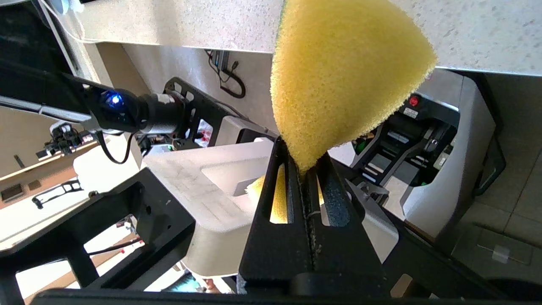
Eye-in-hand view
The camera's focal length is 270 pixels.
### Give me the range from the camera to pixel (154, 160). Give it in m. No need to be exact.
Pixel (154, 160) sits about 0.29m away.

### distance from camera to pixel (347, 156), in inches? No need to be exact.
It's 44in away.

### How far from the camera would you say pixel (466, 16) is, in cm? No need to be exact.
20cm from the camera.

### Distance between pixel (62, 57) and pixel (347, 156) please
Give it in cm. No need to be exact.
128cm

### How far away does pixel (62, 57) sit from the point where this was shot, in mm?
Depth: 1166mm.

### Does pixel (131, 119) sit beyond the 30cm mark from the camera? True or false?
True

